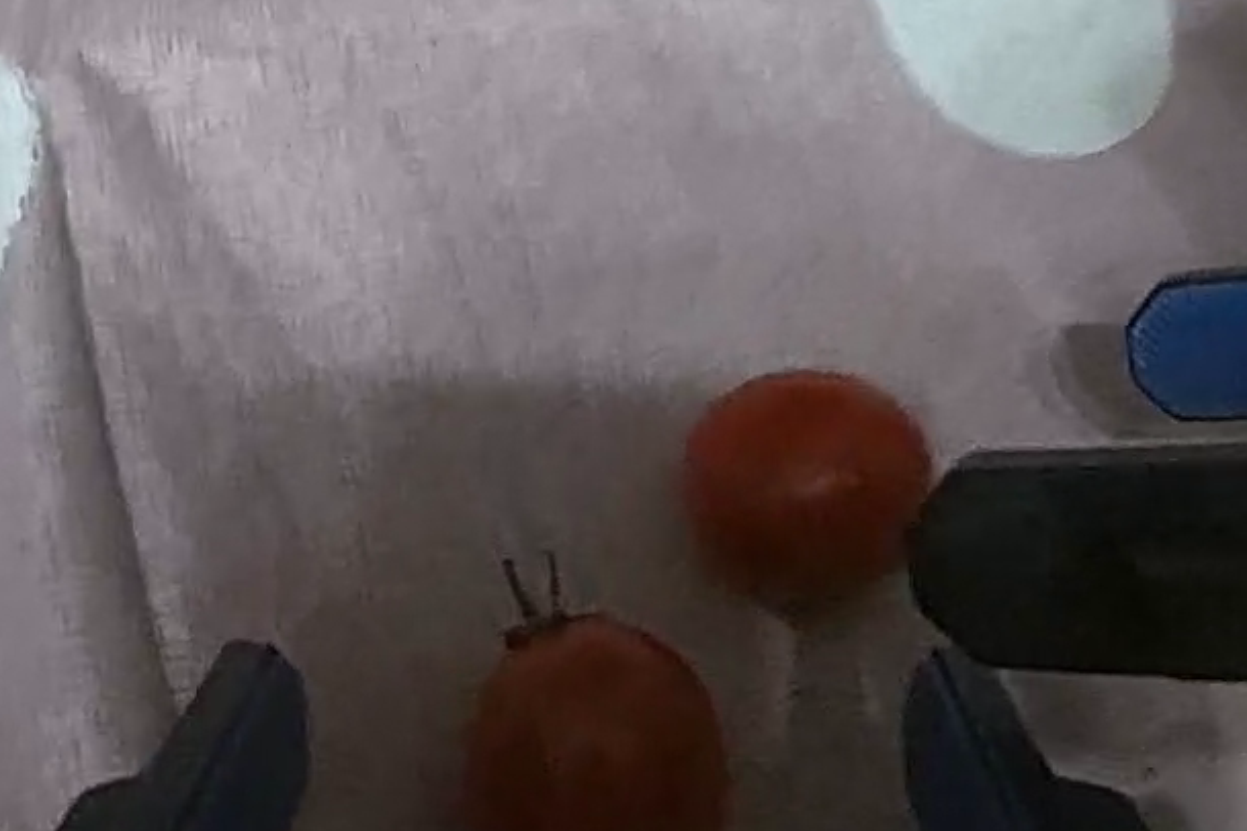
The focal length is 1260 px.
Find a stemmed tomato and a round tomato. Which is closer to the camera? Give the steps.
Stemmed tomato: pixel (594, 782), depth ≈ 11.8 cm
Round tomato: pixel (805, 482), depth ≈ 14.5 cm
Comparison: 11.8 < 14.5
Closer: stemmed tomato
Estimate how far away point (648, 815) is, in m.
0.118
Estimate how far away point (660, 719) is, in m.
0.122
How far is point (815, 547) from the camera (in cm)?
14.5
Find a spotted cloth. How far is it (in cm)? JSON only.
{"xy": [416, 41], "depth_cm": 18.0}
